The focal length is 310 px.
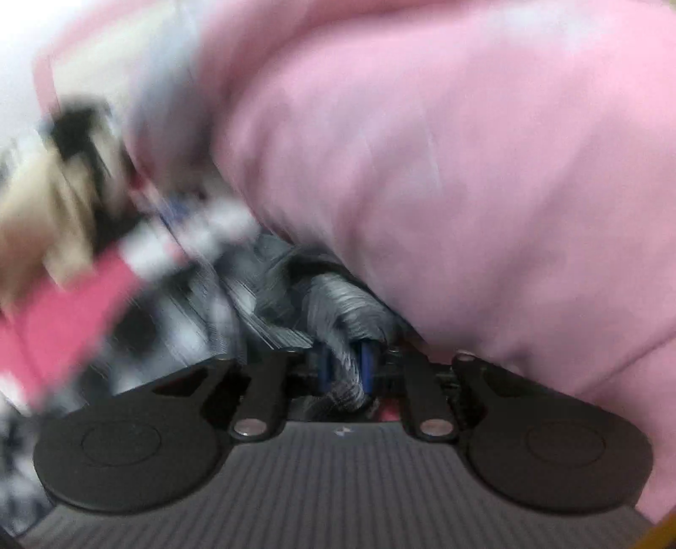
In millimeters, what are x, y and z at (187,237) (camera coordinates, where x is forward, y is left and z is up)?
(267, 147, 43)

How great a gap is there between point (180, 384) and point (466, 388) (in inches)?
3.08

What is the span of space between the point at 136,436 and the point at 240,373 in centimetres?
4.0

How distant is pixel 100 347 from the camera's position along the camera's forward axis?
0.610 ft

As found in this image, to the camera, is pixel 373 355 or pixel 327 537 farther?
pixel 373 355

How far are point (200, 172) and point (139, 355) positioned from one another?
0.247 m

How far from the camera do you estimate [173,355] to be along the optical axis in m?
0.170

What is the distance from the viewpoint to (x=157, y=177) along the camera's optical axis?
339 millimetres

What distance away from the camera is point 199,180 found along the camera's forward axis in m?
0.346

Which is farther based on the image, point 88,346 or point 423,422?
point 88,346

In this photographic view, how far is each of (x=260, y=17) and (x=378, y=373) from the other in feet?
0.683

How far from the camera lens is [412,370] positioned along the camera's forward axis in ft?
0.288

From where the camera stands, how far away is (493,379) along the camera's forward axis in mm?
79

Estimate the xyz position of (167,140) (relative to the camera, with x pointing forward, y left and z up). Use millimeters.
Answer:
(264, 183, 147)

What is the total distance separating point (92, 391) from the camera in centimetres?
15.5

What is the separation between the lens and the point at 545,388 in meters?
0.069

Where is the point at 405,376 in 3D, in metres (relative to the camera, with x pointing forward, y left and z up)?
(0.085, -0.017, -0.026)

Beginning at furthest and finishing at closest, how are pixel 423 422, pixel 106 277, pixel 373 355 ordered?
pixel 106 277 > pixel 373 355 > pixel 423 422

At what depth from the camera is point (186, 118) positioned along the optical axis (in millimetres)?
232

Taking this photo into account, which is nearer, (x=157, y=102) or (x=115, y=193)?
(x=157, y=102)

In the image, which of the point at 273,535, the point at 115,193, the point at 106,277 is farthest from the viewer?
the point at 115,193

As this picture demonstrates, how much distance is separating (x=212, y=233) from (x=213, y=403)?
225 millimetres

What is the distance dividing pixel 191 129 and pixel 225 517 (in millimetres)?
313
